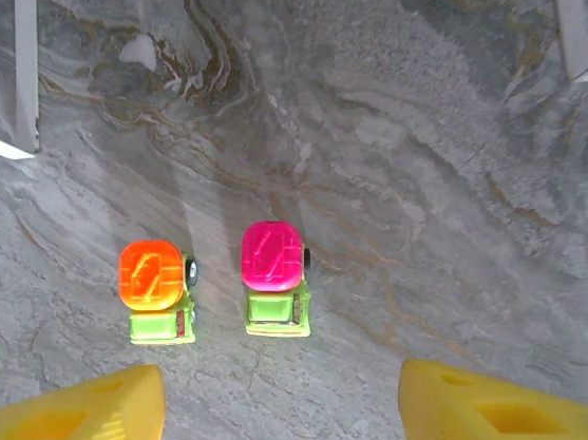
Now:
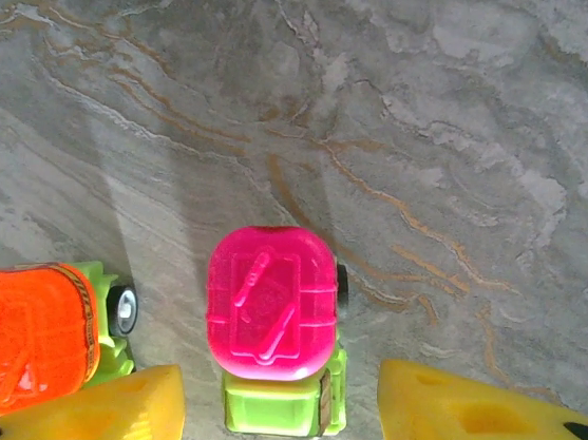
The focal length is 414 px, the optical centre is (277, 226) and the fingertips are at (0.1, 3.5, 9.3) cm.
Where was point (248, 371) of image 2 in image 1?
[260, 285]
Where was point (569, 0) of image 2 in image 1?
[422, 118]
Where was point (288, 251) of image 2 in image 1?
[279, 230]
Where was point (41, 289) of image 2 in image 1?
[164, 249]
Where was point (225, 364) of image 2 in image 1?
[249, 283]
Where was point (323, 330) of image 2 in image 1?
[294, 266]
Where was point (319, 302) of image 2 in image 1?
[292, 253]
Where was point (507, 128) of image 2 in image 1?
[394, 179]
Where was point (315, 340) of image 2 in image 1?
[290, 270]
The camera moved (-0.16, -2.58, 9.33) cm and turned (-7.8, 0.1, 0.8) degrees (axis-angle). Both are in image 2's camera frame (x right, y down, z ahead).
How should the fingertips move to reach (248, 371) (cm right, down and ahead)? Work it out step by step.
Same point in image 1: (260, 285)
Lens distortion: small
Without the rotation = (260, 285) rotated by (7.8, -0.1, -0.8) degrees = (260, 228)
Shift in y = 228 - 371 = -143 px
Pixels from centre = 228 - 226 = 2 px
Depth = (focal length * move down - pixels from centre * move ahead) / shift = (414 * (-2.58) - 2 * 9.33) / (-143) = (-1068.12 - 18.66) / (-143) = -1086.78 / (-143) = 7.6 cm
Right of the camera = (x - centre x) * depth / focal length = (248 - 277) * 7.6 / 414 = -0.5 cm
Down from the camera = (y - centre y) * depth / focal length = (371 - 226) * 7.6 / 414 = 2.7 cm
Offset = (right, down, depth) - fingertips = (-0.5, 2.7, 7.6) - (0.1, 3.5, 9.3) = (-0.6, -0.8, -1.7) cm
Would closing now pinch that exact spot? maybe
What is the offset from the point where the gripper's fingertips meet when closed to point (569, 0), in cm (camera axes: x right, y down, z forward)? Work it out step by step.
Same point in image 1: (422, 118)
Lens distortion: small
Without the rotation = (422, 118) rotated by (7.8, -0.1, -0.8) degrees = (426, 53)
Shift in x = 426 - 569 = -143 px
Pixels from centre = 426 - 277 = 149 px
Depth = (focal length * move right - pixels from centre * move ahead) / shift = (414 * (-0.16) - 149 * 9.33) / (-143) = (-66.24 - 1390.17) / (-143) = -1456.41 / (-143) = 10.2 cm
Right of the camera = (x - centre x) * depth / focal length = (569 - 277) * 10.2 / 414 = 7.2 cm
Down from the camera = (y - centre y) * depth / focal length = (0 - 226) * 10.2 / 414 = -5.6 cm
Offset = (right, down, depth) - fingertips = (7.2, -5.6, 10.2) - (0.1, 3.5, 9.3) = (7.1, -9.1, 0.9) cm
Would closing now pinch that exact spot? no
